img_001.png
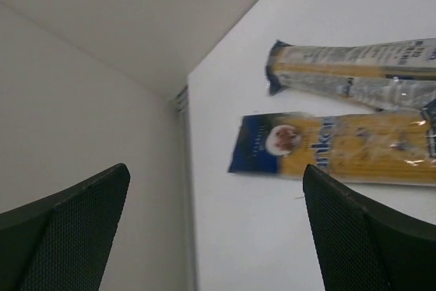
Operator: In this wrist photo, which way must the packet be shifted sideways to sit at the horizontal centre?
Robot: Left
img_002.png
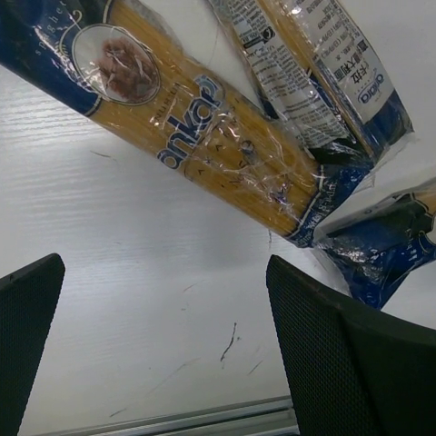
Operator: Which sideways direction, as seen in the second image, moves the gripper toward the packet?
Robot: Left
